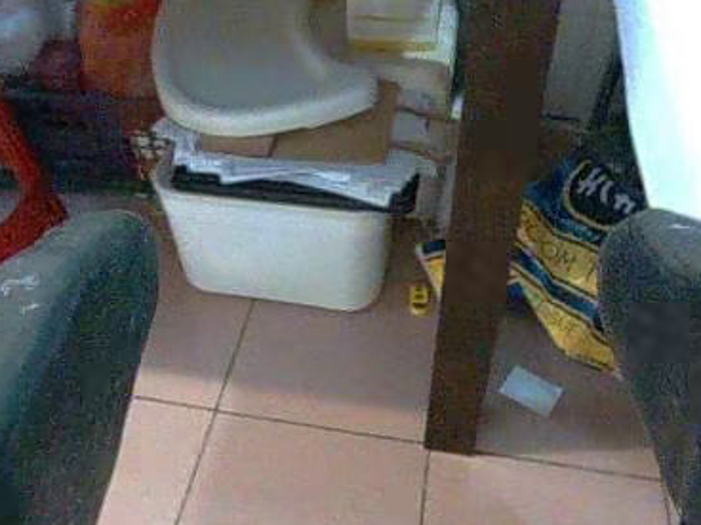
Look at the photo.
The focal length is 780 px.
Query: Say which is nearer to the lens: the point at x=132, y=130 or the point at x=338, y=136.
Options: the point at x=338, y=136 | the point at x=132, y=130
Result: the point at x=338, y=136
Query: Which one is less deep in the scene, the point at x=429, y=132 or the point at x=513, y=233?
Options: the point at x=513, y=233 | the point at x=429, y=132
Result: the point at x=513, y=233
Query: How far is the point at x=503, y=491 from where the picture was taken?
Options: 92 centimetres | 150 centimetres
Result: 92 centimetres
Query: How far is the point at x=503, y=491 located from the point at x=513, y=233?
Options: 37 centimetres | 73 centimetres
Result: 37 centimetres
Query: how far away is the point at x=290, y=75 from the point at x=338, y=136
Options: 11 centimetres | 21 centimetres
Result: 11 centimetres
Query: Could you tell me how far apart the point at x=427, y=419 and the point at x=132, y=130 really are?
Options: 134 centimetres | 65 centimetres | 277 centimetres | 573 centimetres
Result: 65 centimetres
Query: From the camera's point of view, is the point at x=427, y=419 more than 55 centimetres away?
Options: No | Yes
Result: Yes
